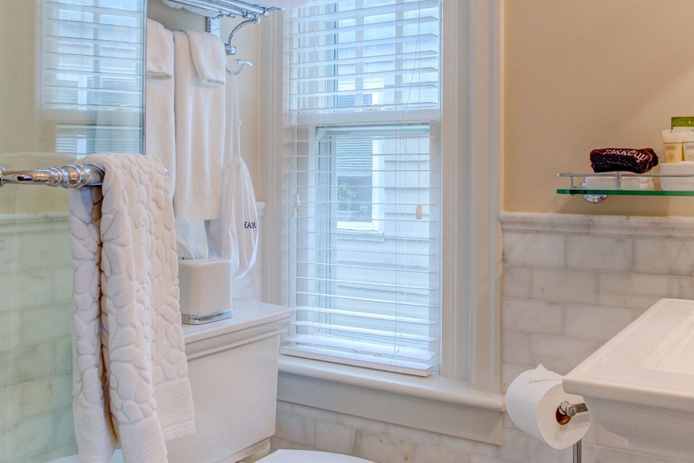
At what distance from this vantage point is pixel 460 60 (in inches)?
83.5

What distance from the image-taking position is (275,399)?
2217 mm

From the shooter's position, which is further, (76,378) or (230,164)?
(230,164)

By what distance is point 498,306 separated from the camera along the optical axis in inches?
81.9

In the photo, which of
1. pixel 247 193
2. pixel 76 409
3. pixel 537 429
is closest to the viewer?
pixel 76 409

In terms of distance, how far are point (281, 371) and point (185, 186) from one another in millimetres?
683

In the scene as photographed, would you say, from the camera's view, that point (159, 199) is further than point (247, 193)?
No

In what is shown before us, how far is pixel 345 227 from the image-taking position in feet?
7.93

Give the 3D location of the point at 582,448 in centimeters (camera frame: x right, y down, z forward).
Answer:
(57, 51, 190)

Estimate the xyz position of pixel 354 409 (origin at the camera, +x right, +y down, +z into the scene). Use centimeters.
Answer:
(2, 50, 227)

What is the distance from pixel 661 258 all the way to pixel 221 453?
1197 millimetres

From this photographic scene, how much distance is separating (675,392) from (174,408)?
33.3 inches

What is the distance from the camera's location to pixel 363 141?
2.37m

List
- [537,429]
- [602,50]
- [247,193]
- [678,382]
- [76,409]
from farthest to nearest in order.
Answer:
1. [247,193]
2. [602,50]
3. [537,429]
4. [76,409]
5. [678,382]

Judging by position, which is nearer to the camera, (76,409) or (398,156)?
(76,409)

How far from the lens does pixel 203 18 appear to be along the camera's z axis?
2194 millimetres

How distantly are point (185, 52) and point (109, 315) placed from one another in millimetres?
997

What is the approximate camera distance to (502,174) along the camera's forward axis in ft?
6.73

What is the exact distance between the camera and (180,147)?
2015mm

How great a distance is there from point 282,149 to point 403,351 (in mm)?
744

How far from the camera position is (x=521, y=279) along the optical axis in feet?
6.68

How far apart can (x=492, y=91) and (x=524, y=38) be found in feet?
0.54

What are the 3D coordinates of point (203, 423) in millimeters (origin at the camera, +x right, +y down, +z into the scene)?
(-355, 465, 1963)
